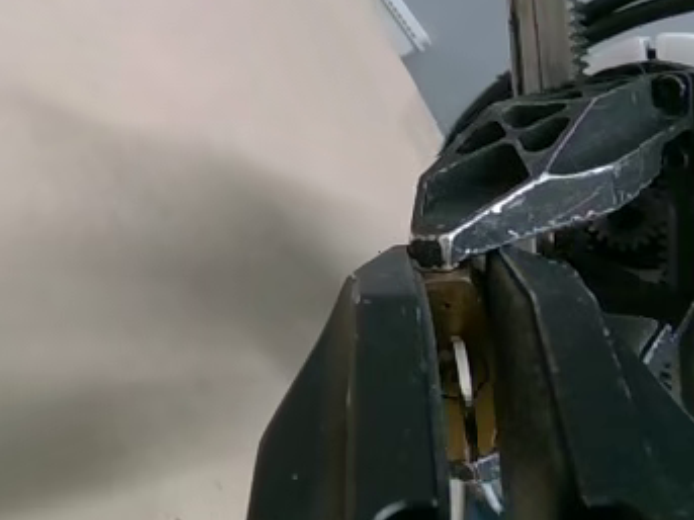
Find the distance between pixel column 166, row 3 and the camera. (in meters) 0.296m
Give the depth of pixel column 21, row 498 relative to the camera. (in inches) 5.9in
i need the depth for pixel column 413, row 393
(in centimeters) 6.8cm
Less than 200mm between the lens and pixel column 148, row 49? No
